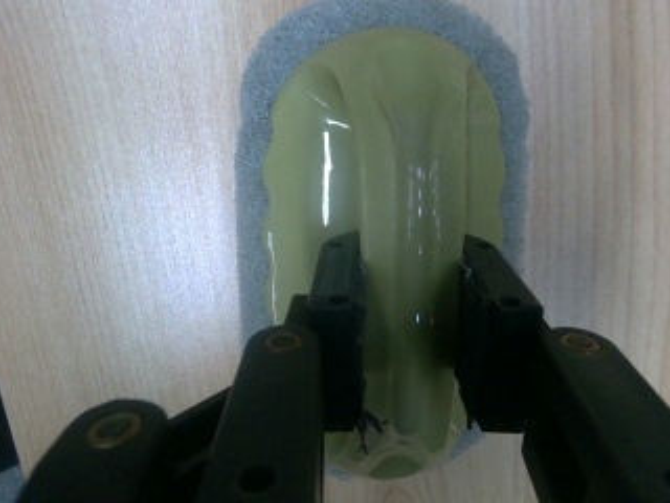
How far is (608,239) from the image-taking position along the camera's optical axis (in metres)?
0.150

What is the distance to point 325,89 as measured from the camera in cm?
9.1

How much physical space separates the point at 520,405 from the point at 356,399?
0.096ft

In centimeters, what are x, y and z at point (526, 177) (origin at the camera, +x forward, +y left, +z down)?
(14.5, -6.3, -2.4)

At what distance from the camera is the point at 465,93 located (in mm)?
91

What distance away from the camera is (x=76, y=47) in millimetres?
134

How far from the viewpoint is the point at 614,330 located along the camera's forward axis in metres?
0.157

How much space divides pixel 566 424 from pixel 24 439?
173 mm

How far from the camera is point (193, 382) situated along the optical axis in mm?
156

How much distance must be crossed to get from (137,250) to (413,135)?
0.327 feet

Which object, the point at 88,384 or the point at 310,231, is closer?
the point at 310,231

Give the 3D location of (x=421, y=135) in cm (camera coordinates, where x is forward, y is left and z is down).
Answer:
(8.7, -1.7, -2.3)

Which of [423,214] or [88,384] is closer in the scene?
[423,214]

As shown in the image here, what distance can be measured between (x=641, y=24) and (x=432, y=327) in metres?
0.124

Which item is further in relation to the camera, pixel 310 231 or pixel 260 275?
pixel 260 275

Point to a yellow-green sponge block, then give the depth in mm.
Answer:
[388,158], 87 mm

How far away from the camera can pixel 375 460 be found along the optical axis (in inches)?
3.75

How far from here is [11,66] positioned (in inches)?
5.30
